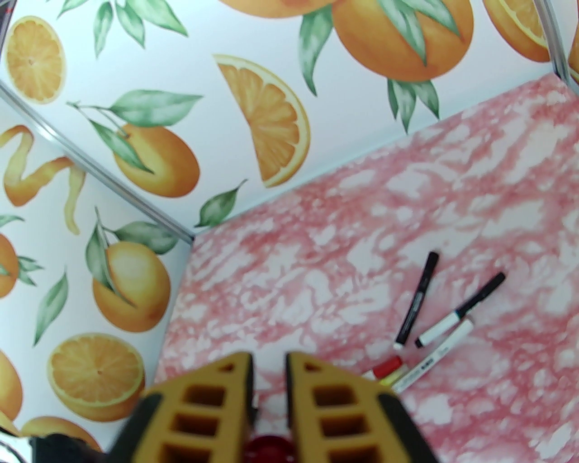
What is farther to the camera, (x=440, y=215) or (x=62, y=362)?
(x=62, y=362)

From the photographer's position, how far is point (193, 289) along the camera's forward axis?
78.9 cm

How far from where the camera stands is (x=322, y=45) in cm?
46.9

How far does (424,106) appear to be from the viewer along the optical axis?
515mm

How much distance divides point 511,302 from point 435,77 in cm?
41.9

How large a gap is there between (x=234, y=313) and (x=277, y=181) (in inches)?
13.38

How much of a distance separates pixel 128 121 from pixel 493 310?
82.9 cm

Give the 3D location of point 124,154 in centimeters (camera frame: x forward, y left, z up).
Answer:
(76.6, 41.8, 17.9)

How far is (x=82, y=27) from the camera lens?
45.9cm

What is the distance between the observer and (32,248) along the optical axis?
0.604 metres

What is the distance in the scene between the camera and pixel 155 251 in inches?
36.21

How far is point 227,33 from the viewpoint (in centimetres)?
47.6

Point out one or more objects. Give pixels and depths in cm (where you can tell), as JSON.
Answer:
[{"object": "red cap", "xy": [267, 448]}, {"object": "black cap", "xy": [460, 311], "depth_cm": 29.9}]

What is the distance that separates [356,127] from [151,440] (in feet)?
2.078

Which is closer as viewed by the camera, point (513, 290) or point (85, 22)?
point (513, 290)

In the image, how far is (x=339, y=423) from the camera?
0.058 m

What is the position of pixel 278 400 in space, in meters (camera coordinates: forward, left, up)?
(0.417, -0.010, -0.293)

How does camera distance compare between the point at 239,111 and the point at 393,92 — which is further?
the point at 239,111
